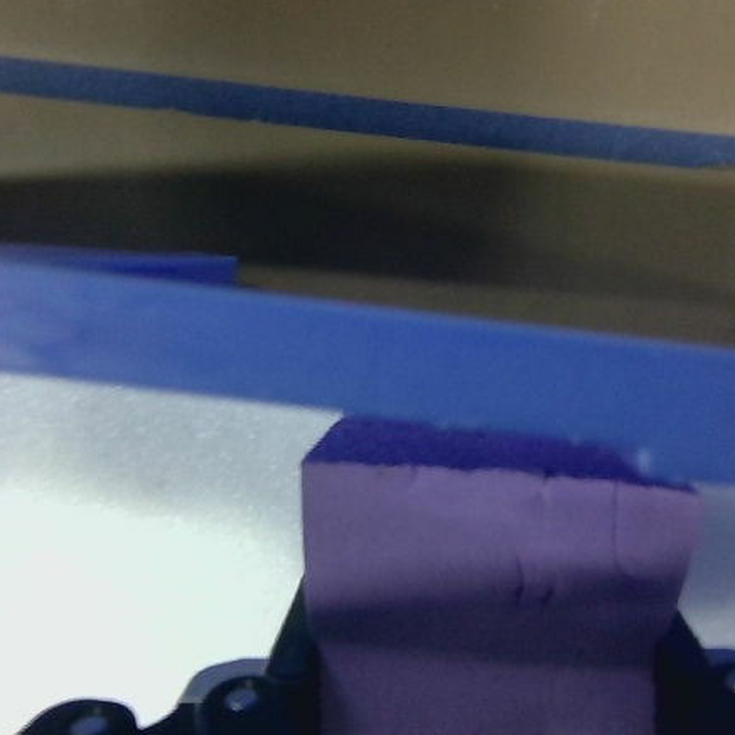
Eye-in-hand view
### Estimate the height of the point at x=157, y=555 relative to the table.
0.033 meters

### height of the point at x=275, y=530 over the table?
0.033 meters

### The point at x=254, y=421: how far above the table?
0.033 meters

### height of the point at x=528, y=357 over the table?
0.138 meters

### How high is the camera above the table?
0.217 meters

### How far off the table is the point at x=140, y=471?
0.033 meters

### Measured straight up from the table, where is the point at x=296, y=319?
0.137 meters

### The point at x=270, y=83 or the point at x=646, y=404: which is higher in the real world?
the point at x=646, y=404

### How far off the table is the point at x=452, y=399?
0.138 meters

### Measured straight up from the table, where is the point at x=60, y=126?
0.000 meters

